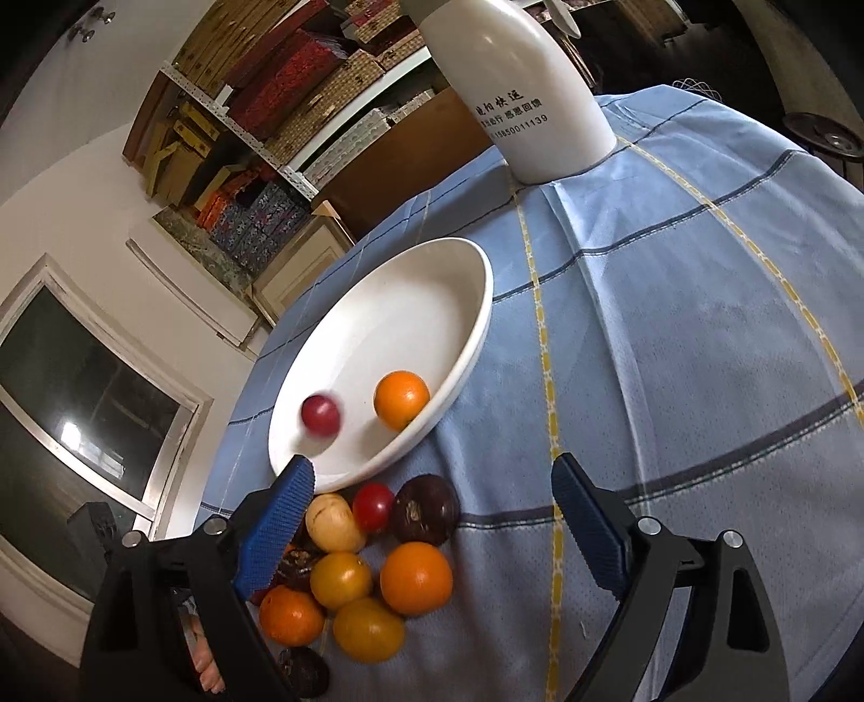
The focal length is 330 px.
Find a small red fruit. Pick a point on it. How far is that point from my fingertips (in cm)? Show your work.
Where the fingertips would meet: at (437, 460), depth ≈ 12.9 cm
Small red fruit: at (321, 414), depth ≈ 25.7 cm
Ahead = object depth - fingertip depth = 25.7 - 12.9 = 12.8 cm
Right of the fingertips ≈ -9.3 cm
Down from the fingertips ≈ 0.1 cm
Distance = sqrt(ahead^2 + right^2 + down^2) = sqrt(12.8^2 + (-9.3)^2 + 0.1^2) = 15.8 cm
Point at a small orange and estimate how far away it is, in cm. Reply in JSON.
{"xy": [401, 399], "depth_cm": 19.3}
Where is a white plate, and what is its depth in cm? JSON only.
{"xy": [410, 302], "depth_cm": 32.7}
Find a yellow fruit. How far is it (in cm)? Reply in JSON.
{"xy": [339, 581], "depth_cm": 15.0}
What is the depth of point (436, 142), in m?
0.942
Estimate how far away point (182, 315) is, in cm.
117.7
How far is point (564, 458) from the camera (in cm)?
10.1
